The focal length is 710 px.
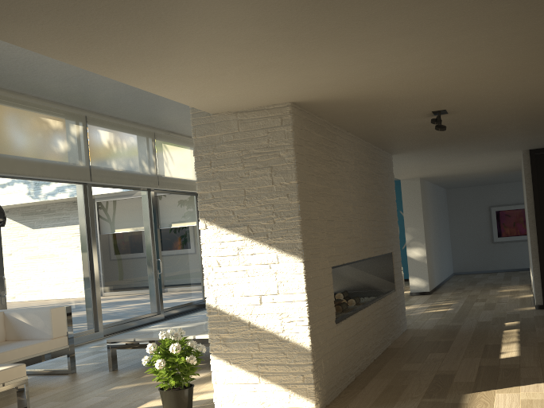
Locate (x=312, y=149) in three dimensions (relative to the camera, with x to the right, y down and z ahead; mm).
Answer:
(273, -367, 4818)

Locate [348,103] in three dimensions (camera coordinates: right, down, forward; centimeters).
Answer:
(50, -65, 465)

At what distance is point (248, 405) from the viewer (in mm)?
4471

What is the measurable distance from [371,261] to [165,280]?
5003 mm

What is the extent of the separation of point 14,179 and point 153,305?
3.58 metres

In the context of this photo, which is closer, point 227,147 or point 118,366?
point 227,147

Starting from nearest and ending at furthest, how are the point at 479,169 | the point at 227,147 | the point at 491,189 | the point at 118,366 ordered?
1. the point at 227,147
2. the point at 118,366
3. the point at 479,169
4. the point at 491,189

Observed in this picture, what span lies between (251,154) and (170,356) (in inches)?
56.6

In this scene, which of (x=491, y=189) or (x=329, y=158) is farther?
(x=491, y=189)

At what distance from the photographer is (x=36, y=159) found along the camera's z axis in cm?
834

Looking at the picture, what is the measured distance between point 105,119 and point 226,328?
603cm

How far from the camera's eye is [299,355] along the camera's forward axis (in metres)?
4.37

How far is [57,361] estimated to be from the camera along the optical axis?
755 cm

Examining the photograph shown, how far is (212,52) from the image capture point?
3148 mm

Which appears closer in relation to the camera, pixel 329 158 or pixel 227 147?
pixel 227 147

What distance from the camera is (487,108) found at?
17.5 feet

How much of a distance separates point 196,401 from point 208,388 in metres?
0.42

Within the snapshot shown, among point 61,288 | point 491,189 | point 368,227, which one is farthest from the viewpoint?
point 491,189

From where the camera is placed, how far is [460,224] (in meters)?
15.9

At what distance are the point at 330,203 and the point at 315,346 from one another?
115cm

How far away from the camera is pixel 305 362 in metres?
4.35

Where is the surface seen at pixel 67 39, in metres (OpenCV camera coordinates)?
(-0.80, -0.64, 2.79)

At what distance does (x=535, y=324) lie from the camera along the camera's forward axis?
7349 mm
